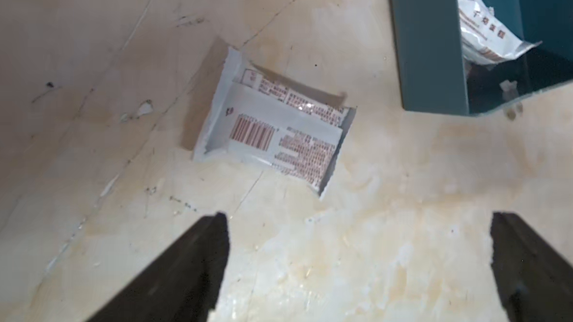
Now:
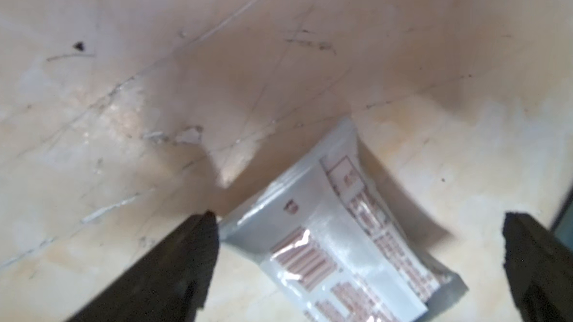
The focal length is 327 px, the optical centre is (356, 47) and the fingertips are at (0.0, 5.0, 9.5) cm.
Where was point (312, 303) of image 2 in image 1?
[272, 157]
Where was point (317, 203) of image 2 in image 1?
[242, 99]
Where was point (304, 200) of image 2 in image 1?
[234, 102]
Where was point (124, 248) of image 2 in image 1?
[138, 201]
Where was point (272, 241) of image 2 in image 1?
[228, 132]
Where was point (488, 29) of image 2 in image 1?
out of view
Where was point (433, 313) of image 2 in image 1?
[346, 130]
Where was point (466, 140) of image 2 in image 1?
[315, 36]
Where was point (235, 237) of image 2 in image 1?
[206, 148]
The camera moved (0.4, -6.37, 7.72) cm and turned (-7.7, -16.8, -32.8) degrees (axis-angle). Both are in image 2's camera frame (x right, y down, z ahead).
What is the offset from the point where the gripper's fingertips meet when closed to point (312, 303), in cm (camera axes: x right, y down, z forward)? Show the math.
Match in image 1: (272, 157)
Lens distortion: small
Corrected for the turn = (272, 157) rotated by (7.7, 16.8, 32.8) degrees = (335, 76)
Shift in y = 76 − 303 = -227 px
Pixels from centre = 76 − 47 = 29 px
Depth = (focal length × move down − pixels from centre × move ahead) / shift = (327 × (-6.37) − 29 × 7.72) / (-227) = (-2082.99 − 223.88) / (-227) = -2306.87 / (-227) = 10.2 cm
Right of the camera ≈ -1.4 cm
Down from the camera ≈ 7.6 cm
Offset = (right, down, depth) − fingertips = (-1.4, 7.6, 10.2) − (0.0, 5.0, 9.5) = (-1.4, 2.6, 0.7) cm
If I closed now, would that point be between the fingertips? no
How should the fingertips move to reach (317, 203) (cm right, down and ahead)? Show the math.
Match in image 1: (242, 99)
Lens distortion: small
Corrected for the turn = (242, 99) rotated by (7.7, 16.8, 32.8) degrees = (340, 15)
Shift in y = 15 − 203 = -188 px
Pixels from centre = 15 − 47 = -32 px
Depth = (focal length × move down − pixels from centre × move ahead) / shift = (327 × (-6.37) − (-32) × 7.72) / (-188) = (-2082.99 − (-247.04)) / (-188) = -1835.95 / (-188) = 9.8 cm
Right of the camera ≈ -1.2 cm
Down from the camera ≈ 4.4 cm
Offset = (right, down, depth) − fingertips = (-1.2, 4.4, 9.8) − (0.0, 5.0, 9.5) = (-1.2, -0.6, 0.3) cm
If I closed now, would that point be between the fingertips? yes
